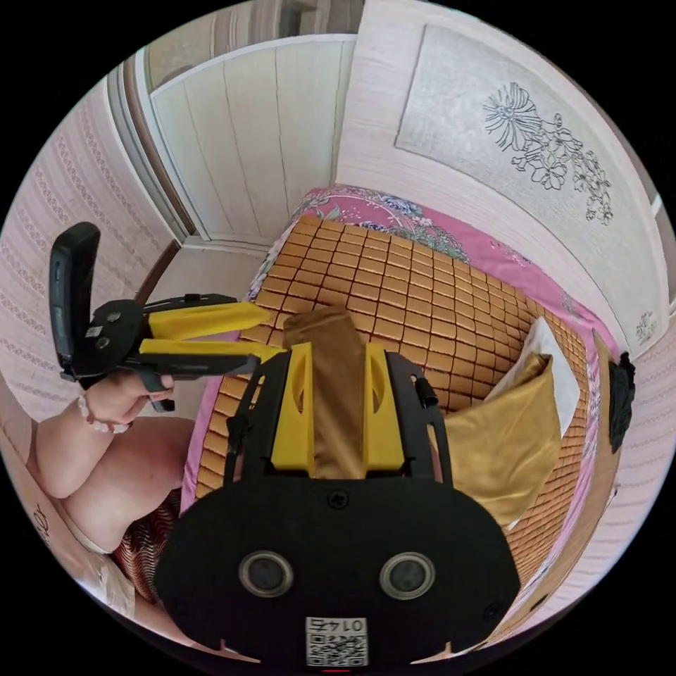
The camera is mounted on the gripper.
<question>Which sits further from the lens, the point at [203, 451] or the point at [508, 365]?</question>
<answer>the point at [508, 365]</answer>
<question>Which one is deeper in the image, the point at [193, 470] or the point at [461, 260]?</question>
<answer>the point at [461, 260]</answer>
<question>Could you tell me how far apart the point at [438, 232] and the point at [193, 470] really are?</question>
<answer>approx. 627mm</answer>
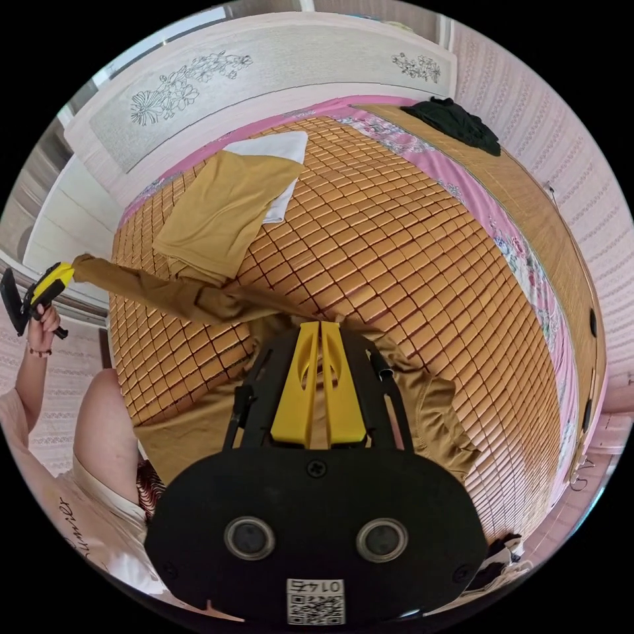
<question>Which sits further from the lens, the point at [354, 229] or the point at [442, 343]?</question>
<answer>the point at [354, 229]</answer>
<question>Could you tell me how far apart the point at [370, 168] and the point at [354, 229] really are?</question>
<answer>approx. 200mm</answer>
